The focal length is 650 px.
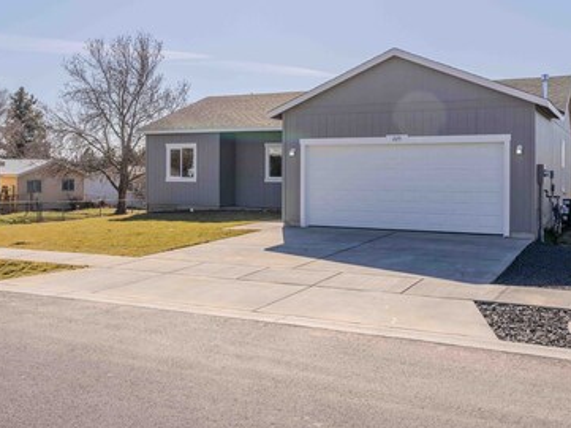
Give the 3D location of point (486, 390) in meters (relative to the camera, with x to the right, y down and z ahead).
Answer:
(1.63, 1.44, 5.59)

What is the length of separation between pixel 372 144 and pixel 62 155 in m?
19.2

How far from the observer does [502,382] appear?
5807 millimetres

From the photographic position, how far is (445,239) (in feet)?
49.9

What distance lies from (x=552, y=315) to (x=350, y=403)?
4076 mm

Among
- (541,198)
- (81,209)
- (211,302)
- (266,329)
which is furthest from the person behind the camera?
(81,209)

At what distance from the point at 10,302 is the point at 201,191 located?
52.6ft

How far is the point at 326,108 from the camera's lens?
1764 centimetres

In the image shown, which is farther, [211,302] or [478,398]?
[211,302]

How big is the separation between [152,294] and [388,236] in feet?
25.7

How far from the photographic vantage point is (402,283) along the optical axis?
33.2ft

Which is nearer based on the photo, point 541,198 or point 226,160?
point 541,198

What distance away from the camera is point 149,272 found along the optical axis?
11.1m

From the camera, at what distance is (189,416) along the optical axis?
484cm

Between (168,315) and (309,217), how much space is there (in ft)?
33.2

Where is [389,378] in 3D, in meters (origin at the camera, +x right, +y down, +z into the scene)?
(0.89, 1.42, 5.85)

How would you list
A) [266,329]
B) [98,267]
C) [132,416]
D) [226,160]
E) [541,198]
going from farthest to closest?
[226,160]
[541,198]
[98,267]
[266,329]
[132,416]

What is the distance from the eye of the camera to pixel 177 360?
20.4 ft

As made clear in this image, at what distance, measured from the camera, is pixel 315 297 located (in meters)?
9.13

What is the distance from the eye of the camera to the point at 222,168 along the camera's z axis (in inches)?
969

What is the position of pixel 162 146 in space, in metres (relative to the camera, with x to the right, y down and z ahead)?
(-4.92, -2.71, 25.62)

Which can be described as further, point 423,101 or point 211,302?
point 423,101

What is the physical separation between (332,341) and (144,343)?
1.97 metres
